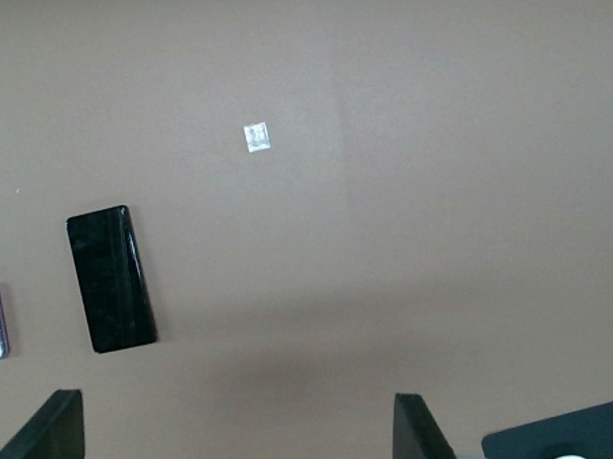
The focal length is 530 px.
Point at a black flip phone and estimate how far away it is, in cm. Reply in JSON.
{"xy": [120, 315], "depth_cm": 58.7}
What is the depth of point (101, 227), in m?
0.59
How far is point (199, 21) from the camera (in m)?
0.58
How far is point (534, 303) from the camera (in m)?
0.57
